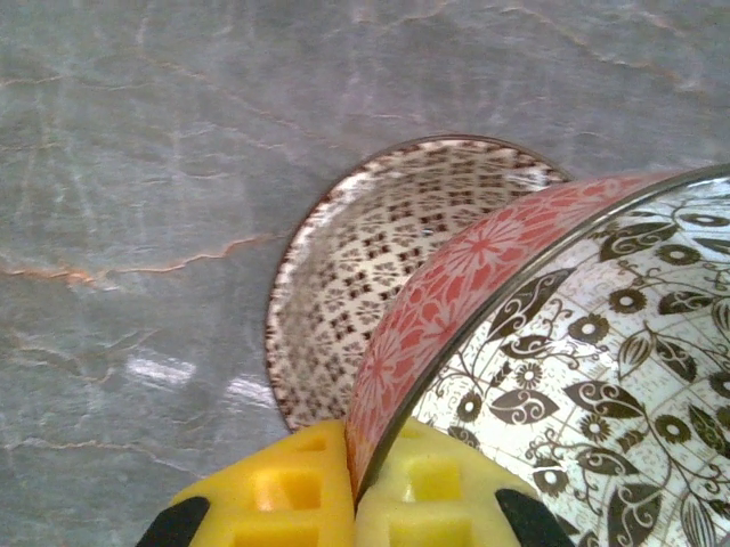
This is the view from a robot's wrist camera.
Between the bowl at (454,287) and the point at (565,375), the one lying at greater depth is the point at (565,375).
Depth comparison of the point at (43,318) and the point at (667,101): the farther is the point at (667,101).
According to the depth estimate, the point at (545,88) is 7.5 inches from the camera.
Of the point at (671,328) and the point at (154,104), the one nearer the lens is the point at (671,328).
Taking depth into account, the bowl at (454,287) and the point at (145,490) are 7.3 inches apart.
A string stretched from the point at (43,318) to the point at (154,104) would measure 3.7 inches.
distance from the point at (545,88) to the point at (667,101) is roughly 2.4 inches
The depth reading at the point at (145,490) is 7.6 inches.
